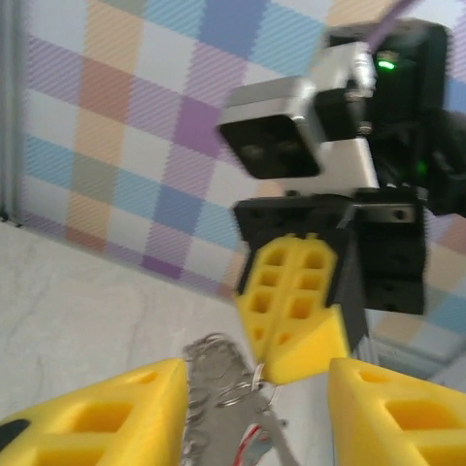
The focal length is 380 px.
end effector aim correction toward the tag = 0.2 cm left, 9.4 cm down
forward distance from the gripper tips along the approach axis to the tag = 4.7 cm
